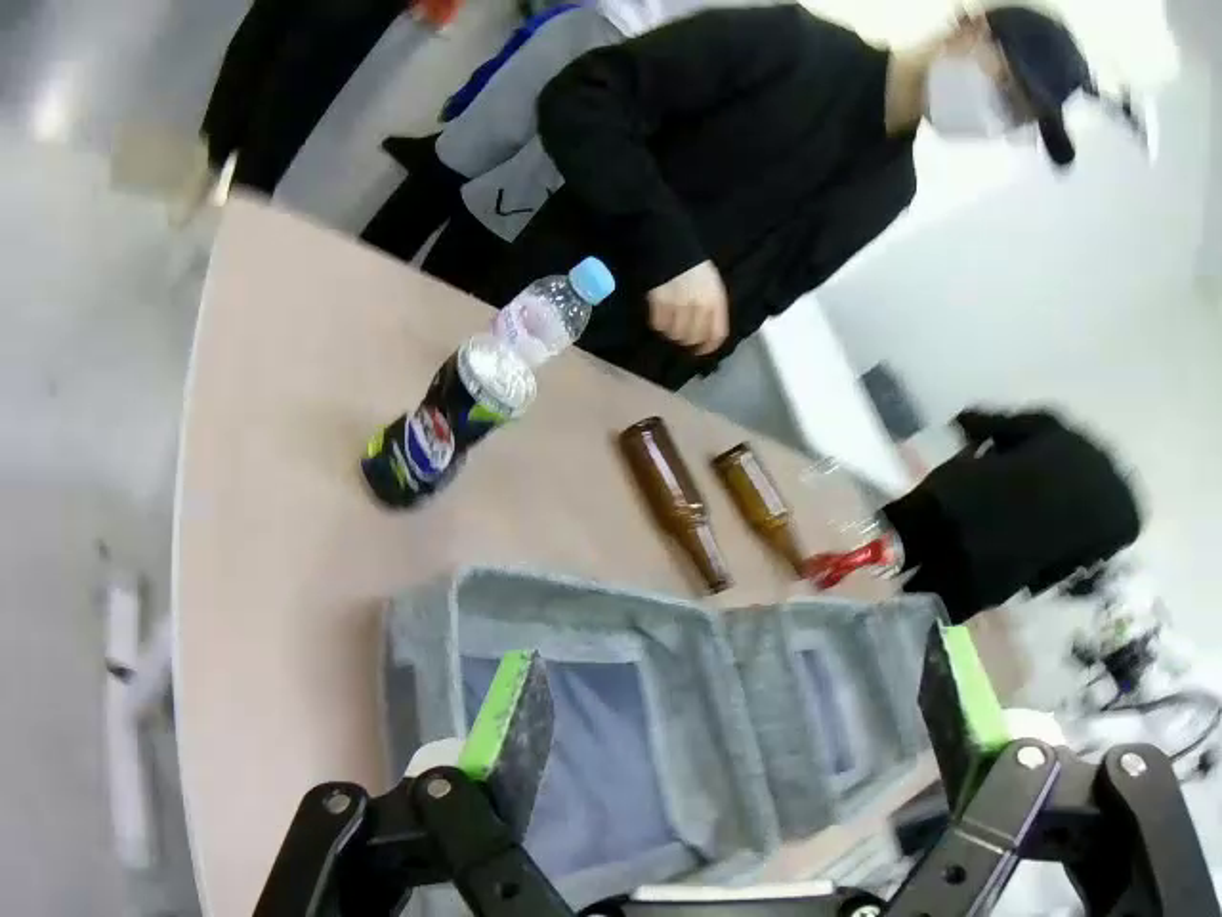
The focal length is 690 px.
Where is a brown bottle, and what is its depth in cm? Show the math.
Position in the image: (646, 444)
Edge pixels: (636, 425), (723, 589)
Span in pixels = √((723 - 636)² + (589 - 425)²) = 186 px
Actual span ≈ 19.1 cm
Distance = focal length × actual span / span in pixels = 690 × 19.1 / 186 = 70.9 cm
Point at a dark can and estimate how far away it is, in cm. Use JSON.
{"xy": [482, 386], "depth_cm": 39.3}
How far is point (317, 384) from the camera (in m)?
0.464
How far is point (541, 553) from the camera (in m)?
0.562
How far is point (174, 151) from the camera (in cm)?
138.2
